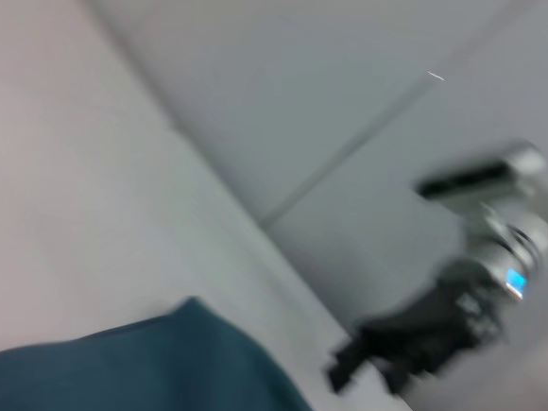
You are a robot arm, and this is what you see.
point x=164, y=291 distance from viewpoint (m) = 0.489
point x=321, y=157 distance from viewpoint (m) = 0.824
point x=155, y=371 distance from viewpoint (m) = 0.373
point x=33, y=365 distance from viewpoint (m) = 0.312
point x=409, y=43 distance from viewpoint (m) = 0.784
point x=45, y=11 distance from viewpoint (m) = 0.830
